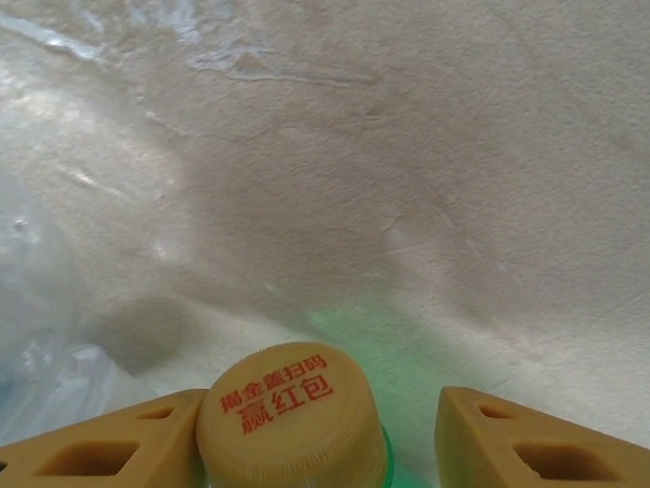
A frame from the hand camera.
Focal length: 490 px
Input: Please tell me the depth of point (639, 11) as seen from the camera.
Output: About 0.076 metres.
Input: Can you tell how far point (509, 280) is from the camera?
Output: About 0.103 metres.
Input: From this vantage point, how far off is point (596, 278)?
Output: About 0.101 metres.
Input: how far away is point (299, 47) from the camera in this shot
Output: About 0.082 metres.
Input: distance camera point (117, 301)
Output: About 0.112 metres.
Input: How far does the camera sit from point (232, 106)?
Output: About 0.088 metres.
